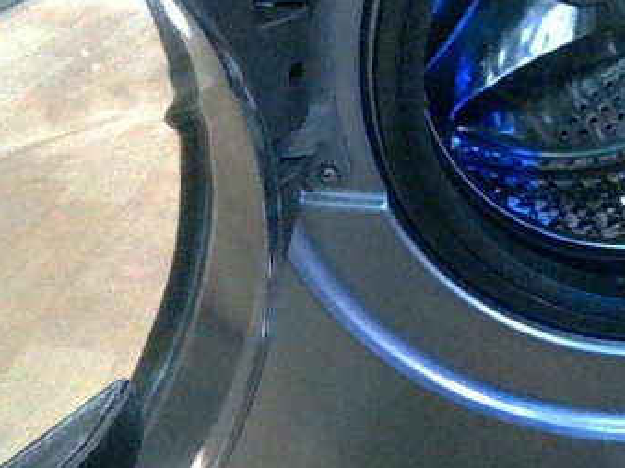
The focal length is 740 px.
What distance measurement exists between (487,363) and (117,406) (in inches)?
17.87

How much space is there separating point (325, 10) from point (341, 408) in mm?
292

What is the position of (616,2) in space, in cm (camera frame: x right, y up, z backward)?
(33.9, 25.8, -80.9)

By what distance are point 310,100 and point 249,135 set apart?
0.178 m

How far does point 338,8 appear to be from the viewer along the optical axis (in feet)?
1.307

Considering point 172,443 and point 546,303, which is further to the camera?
point 546,303

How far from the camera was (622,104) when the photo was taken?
2.567 ft

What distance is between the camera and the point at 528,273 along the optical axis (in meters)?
0.489

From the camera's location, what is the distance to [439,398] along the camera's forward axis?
1.743 feet

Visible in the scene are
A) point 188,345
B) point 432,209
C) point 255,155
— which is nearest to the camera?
point 255,155

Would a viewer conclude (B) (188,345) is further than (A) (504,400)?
No

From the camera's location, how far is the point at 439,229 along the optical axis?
1.553 feet

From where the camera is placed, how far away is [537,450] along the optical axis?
54.4 cm

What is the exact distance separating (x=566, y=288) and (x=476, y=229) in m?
0.080

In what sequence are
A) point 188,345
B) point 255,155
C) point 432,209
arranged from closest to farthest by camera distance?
point 255,155 → point 188,345 → point 432,209

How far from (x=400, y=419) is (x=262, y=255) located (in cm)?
30.9

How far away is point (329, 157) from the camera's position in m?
0.449

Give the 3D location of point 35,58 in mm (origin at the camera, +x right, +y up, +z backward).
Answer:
(-86, 55, -239)

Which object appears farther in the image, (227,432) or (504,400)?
(504,400)

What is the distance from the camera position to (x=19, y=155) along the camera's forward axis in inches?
10.86

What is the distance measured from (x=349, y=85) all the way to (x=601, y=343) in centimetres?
25.1

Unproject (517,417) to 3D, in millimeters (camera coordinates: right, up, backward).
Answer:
(150, -134, -523)

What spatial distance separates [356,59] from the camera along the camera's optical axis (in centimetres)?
41.4
